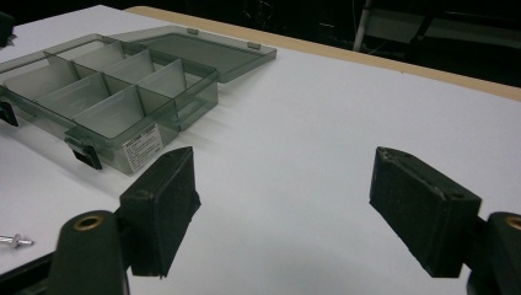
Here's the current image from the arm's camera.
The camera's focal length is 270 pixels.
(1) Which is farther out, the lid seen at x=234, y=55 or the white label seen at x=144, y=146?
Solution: the lid
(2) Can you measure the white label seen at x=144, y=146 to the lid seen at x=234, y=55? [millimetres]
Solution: 218 mm
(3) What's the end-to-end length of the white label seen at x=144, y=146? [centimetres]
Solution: 3.3 cm
